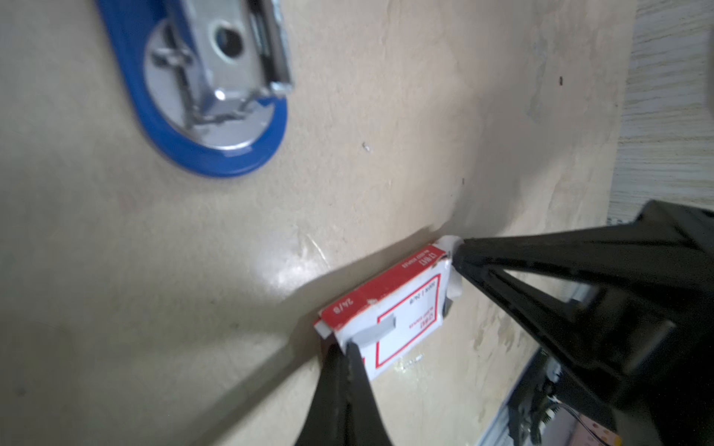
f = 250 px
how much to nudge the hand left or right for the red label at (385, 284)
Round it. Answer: 2 cm right.
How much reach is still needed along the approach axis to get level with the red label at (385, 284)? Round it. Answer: 2 cm.
